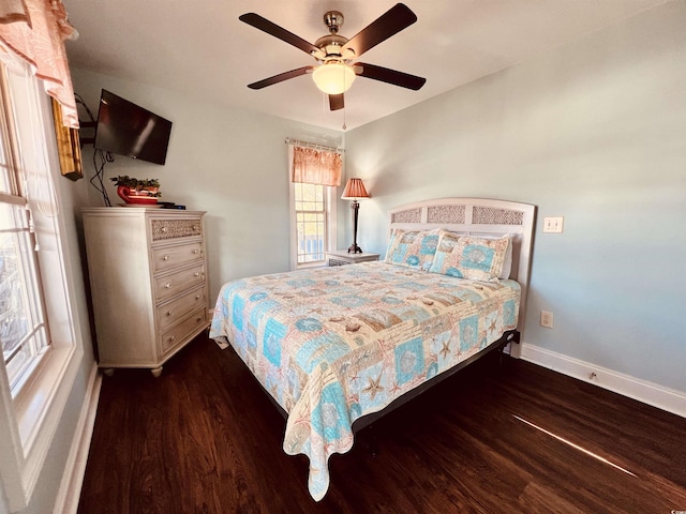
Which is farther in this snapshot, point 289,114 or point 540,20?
point 289,114

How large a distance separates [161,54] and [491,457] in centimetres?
346

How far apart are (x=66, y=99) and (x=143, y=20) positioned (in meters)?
0.97

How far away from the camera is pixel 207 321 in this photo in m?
3.00

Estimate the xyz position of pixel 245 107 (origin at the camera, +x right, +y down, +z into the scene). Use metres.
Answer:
(-1.11, -1.72, 3.22)

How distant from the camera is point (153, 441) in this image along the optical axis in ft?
5.04

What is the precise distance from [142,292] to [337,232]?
268 cm

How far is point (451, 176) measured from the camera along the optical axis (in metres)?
2.88

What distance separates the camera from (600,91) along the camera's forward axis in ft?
6.38

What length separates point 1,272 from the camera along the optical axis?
45.8 inches

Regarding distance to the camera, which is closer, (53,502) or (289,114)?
(53,502)

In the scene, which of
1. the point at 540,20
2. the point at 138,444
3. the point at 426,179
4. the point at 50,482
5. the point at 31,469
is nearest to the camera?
the point at 31,469

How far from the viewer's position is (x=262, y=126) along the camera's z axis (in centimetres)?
340

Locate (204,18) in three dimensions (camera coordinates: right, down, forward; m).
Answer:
(-0.88, -1.51, 1.77)

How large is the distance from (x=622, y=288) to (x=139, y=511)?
300 cm

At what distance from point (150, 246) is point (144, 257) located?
0.29 ft

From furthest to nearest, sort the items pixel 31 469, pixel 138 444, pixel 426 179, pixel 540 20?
pixel 426 179
pixel 540 20
pixel 138 444
pixel 31 469

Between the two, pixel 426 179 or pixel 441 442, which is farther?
pixel 426 179

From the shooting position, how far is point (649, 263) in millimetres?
1832

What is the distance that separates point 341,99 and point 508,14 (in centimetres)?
116

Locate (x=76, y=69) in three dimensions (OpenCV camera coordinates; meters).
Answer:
(-2.24, -1.58, 2.36)

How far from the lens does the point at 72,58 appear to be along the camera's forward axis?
222cm

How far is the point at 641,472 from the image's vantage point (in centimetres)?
135
